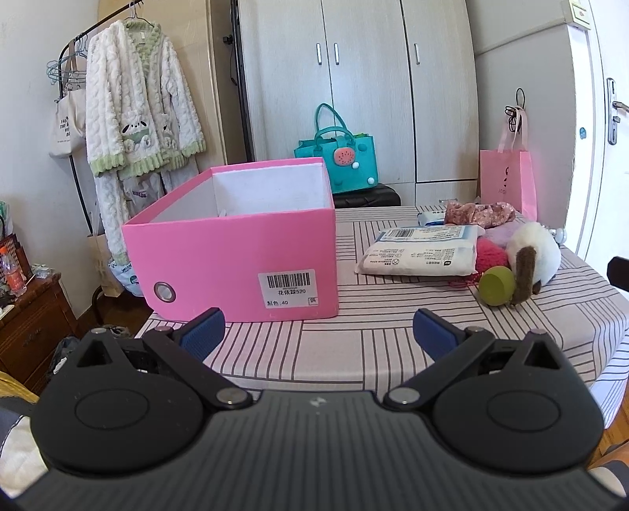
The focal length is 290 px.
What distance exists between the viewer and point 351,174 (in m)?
1.080

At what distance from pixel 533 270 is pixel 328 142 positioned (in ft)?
2.923

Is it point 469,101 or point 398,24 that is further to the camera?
point 469,101

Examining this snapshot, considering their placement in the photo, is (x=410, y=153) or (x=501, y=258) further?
(x=410, y=153)

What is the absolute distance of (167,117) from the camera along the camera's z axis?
1005mm

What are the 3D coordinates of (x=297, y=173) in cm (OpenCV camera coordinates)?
(-3.4, -11.9, 49.6)

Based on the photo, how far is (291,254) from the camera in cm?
24.5

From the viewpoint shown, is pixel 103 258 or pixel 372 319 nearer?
pixel 372 319

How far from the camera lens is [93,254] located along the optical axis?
1171 millimetres

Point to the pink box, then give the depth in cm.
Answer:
(236,260), 24.7 cm

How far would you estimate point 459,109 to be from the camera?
114.3 centimetres

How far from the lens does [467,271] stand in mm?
271

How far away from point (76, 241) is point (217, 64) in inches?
45.11

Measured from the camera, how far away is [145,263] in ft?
0.825

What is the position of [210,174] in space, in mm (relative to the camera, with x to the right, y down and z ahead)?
(-188, -119, 484)

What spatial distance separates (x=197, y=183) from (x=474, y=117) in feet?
4.198

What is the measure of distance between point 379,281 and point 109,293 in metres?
1.484

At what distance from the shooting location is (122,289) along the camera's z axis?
1247 mm

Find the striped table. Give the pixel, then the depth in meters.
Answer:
(354, 346), 0.240 meters
